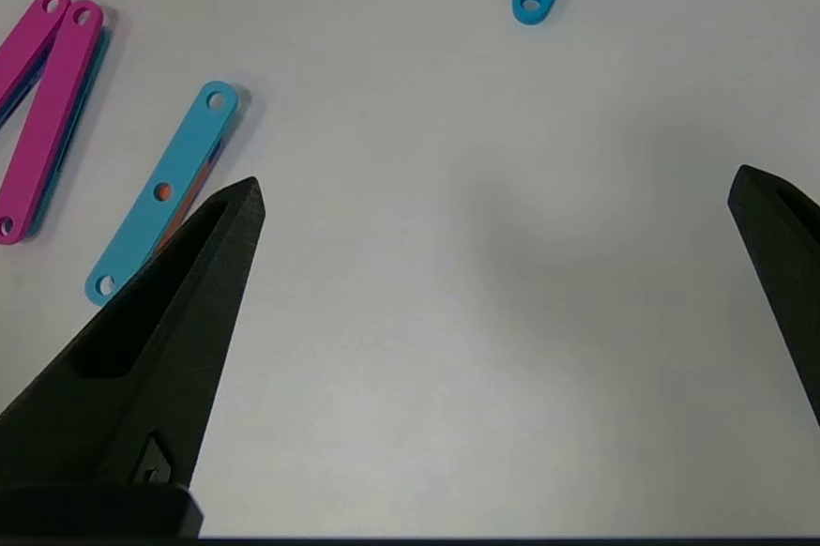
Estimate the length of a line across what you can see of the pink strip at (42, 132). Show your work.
Physical span ≈ 12.7 cm
Edge pixels: (2, 243), (91, 2)
Span in pixels = √((91 − 2)² + (243 − 2)²) = 257 px
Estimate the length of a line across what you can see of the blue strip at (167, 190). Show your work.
Physical span ≈ 11.7 cm
Edge pixels: (99, 304), (231, 85)
Span in pixels = √((231 − 99)² + (304 − 85)²) = 256 px
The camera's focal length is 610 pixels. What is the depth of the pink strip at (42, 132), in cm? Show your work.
Distance = focal length × physical span / span in pixels = 610 × 12.7 / 257 = 30.1 cm
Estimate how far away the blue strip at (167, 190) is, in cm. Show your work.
Distance = focal length × physical span / span in pixels = 610 × 11.7 / 256 = 27.9 cm
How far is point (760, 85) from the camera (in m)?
0.271
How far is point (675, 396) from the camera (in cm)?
25.1
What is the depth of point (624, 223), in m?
0.267
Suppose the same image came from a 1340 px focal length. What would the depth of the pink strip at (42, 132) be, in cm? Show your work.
Distance = focal length × physical span / span in pixels = 1340 × 12.7 / 257 = 66.2 cm
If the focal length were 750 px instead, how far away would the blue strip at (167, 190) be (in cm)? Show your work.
Distance = focal length × physical span / span in pixels = 750 × 11.7 / 256 = 34.3 cm
